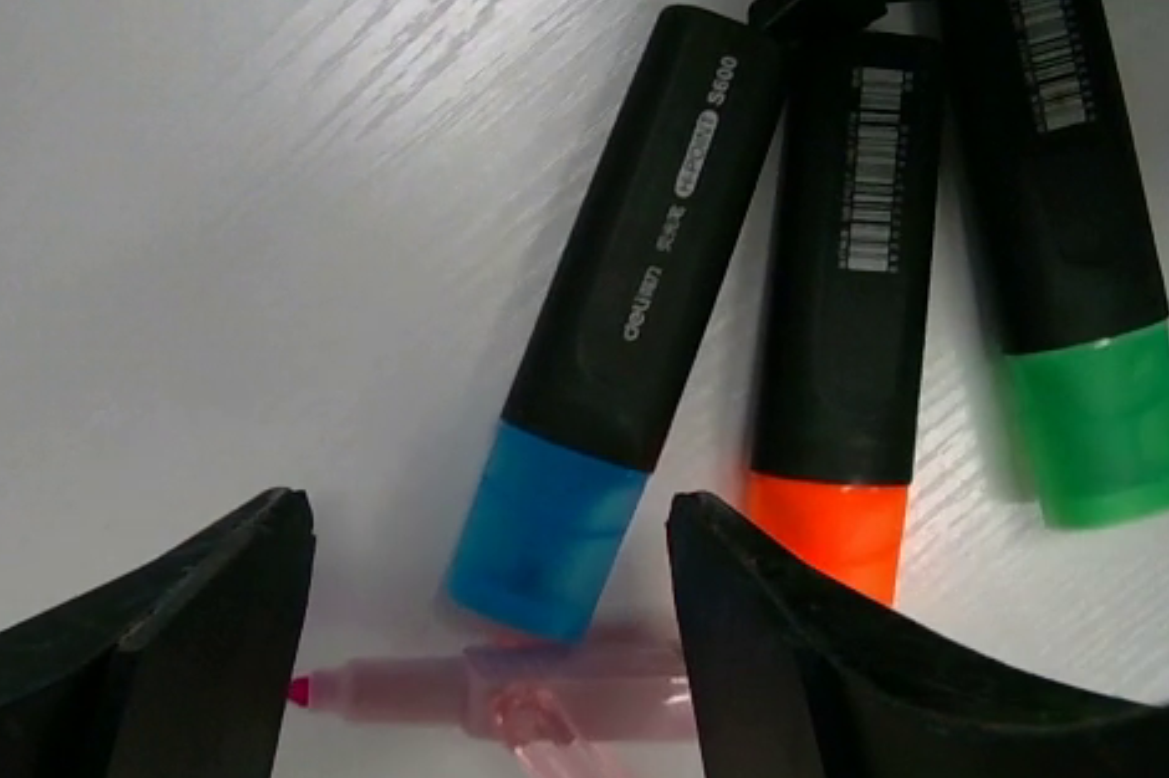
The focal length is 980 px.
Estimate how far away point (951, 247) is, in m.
0.170
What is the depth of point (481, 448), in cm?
17.3
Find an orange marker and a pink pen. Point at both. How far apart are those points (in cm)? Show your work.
Orange marker: pixel (856, 197), depth: about 15.5 cm
Pink pen: pixel (620, 689), depth: about 15.9 cm
Offset across the image: about 8.8 cm
Depth offset = 15.9 - 15.5 = 0.4 cm
Total distance = sqrt(offset across the image^2 + depth offset^2) = sqrt(8.8^2 + 0.4^2) = 8.8 cm
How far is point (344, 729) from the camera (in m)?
0.180
